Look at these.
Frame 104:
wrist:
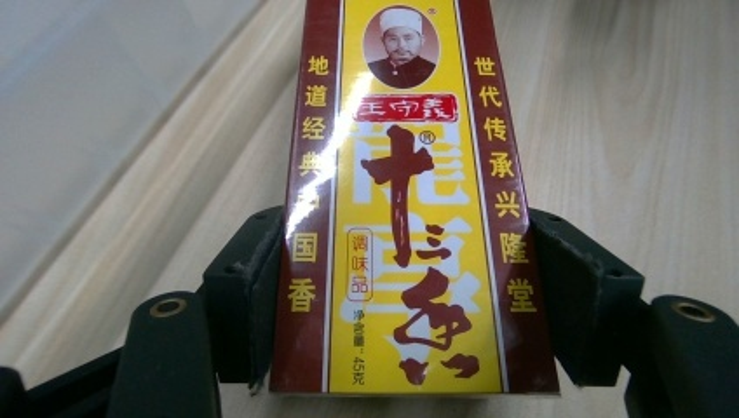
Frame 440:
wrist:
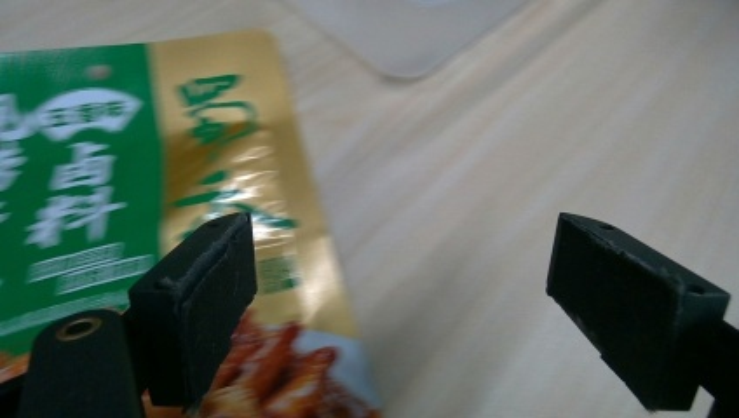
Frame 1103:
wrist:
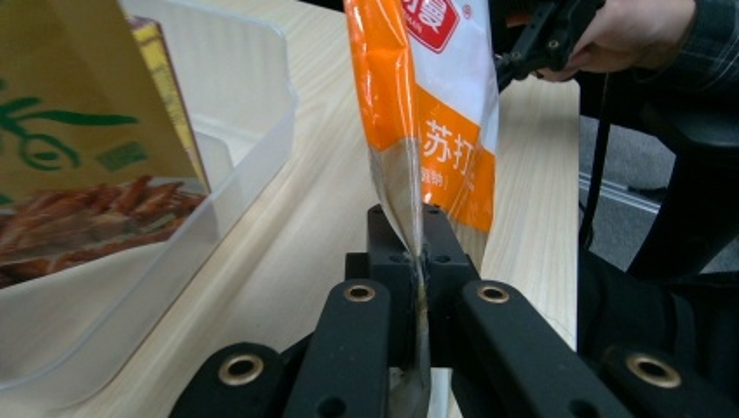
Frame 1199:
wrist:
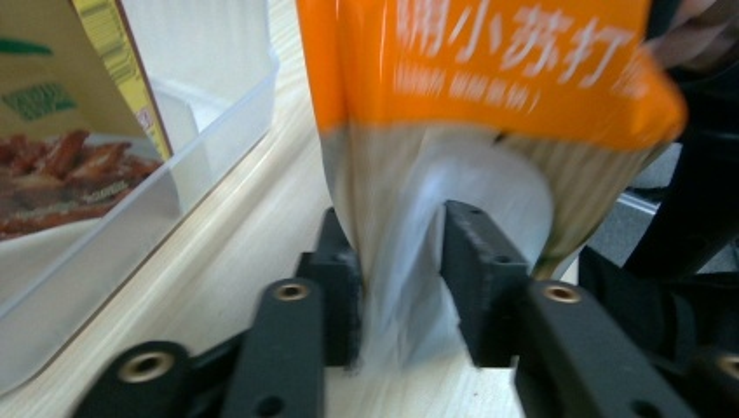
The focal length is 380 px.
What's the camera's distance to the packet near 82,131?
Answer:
The camera is 130 mm from the packet near 82,131.
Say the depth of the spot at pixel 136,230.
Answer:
Looks like 171 mm.
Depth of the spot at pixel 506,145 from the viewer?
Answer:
Its depth is about 111 mm.
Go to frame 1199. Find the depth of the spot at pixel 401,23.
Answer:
Close to 76 mm.
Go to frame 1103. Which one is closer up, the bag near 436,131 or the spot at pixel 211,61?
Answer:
The nearer one is the bag near 436,131.
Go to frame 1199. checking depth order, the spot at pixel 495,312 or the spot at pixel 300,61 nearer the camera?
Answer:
Pretty sure it's the spot at pixel 495,312.
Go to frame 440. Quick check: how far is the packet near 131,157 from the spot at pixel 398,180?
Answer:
Around 113 mm, point to point.
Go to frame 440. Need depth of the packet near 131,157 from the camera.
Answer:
Approximately 158 mm.
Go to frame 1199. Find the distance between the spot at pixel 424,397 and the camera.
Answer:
I'd say 172 mm.
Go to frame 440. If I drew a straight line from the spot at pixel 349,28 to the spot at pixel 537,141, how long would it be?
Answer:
About 119 mm, straight-line.
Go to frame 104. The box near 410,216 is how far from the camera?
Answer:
Estimated at 78 mm.
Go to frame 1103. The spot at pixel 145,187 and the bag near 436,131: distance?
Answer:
About 126 mm apart.
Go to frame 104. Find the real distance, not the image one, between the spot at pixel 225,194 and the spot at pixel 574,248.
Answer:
Looks like 95 mm.
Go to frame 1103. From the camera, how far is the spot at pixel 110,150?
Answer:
About 133 mm.
